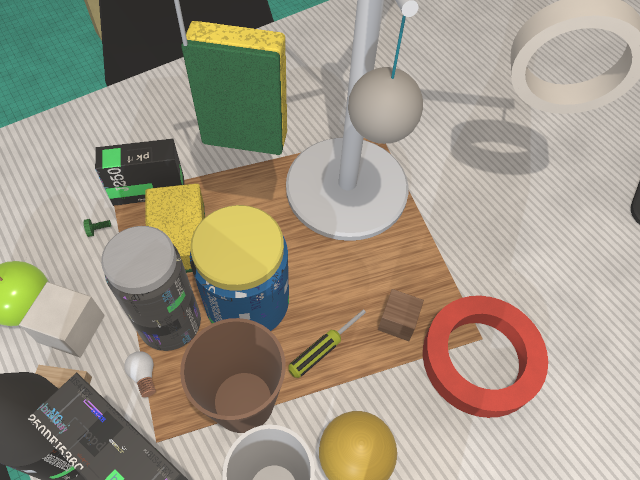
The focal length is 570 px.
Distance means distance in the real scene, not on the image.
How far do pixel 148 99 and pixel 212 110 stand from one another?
315 mm

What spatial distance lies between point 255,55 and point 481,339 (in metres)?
0.36

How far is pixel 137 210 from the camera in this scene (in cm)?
64.6

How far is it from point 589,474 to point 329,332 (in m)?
0.27

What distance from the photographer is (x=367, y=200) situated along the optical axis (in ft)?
2.12

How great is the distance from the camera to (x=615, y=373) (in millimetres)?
568

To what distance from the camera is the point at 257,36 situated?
1.353 feet

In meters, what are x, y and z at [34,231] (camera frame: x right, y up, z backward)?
(-0.313, 0.009, -0.629)

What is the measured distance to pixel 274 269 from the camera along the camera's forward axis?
0.48 metres

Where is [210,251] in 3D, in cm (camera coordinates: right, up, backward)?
(-9.3, -1.0, -48.4)

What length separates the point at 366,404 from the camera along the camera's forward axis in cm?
54.4

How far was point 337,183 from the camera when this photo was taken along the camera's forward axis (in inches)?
25.91

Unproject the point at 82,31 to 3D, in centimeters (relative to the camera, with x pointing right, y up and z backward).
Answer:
(-88.2, 77.4, -212.7)

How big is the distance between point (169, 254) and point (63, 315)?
0.15 meters

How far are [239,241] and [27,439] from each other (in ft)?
0.70

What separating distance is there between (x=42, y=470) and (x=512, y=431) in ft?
1.31

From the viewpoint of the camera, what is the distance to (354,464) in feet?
1.50

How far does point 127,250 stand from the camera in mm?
459
